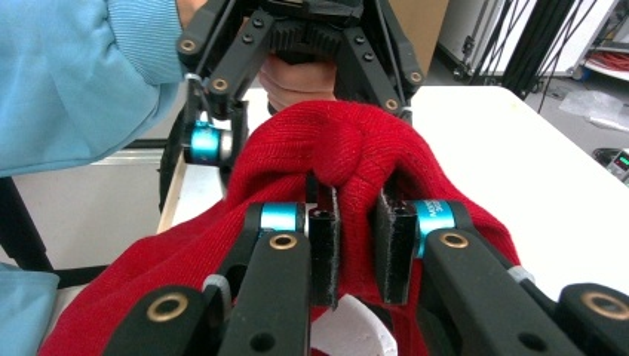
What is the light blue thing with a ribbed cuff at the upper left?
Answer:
A person's sleeve
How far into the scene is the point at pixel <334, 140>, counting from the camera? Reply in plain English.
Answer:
About 3.5 inches from the camera.
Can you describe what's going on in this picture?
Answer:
Two black grippers are holding a red knitted item over a white table, with a person in a light blue sleeve holding the far one.
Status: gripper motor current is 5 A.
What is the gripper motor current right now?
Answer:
The gripper motor current is 5 A.
